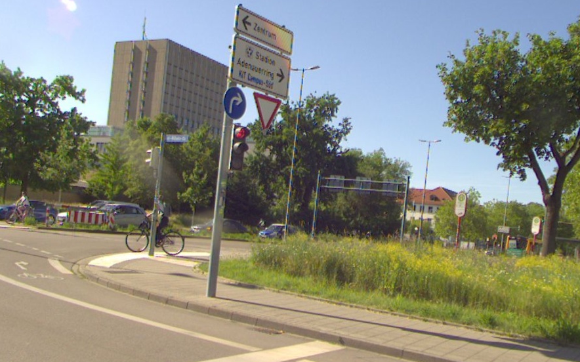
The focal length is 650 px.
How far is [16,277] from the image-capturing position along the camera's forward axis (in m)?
12.6

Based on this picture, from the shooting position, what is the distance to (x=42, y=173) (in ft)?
150

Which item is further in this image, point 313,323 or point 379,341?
point 313,323

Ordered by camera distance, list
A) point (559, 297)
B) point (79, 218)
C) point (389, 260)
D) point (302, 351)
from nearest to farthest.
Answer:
point (302, 351) → point (559, 297) → point (389, 260) → point (79, 218)

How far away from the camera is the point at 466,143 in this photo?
2882 centimetres

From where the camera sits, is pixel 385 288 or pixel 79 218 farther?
pixel 79 218

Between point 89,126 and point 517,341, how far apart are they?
164 feet

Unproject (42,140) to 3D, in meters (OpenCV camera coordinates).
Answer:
(-19.30, -2.98, 50.75)

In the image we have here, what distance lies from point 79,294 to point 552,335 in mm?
8285

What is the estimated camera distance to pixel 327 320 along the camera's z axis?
10.8m

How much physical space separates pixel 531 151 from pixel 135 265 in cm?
1690

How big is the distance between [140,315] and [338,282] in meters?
6.03

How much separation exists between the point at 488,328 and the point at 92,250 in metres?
12.1

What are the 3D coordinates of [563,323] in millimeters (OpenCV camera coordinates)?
(4723, 2370, 11047)

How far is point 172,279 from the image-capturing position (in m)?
14.5

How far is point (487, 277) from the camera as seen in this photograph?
15.8 meters

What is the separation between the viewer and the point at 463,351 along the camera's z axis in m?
9.41

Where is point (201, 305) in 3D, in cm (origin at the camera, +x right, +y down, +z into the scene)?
(-155, 210, 1115)

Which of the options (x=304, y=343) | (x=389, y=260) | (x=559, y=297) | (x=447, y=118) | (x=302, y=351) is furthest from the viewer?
(x=447, y=118)

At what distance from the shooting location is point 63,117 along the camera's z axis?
5537 cm

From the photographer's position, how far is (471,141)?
1138 inches

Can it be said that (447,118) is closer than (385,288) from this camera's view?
No

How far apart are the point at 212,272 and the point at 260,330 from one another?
606 cm
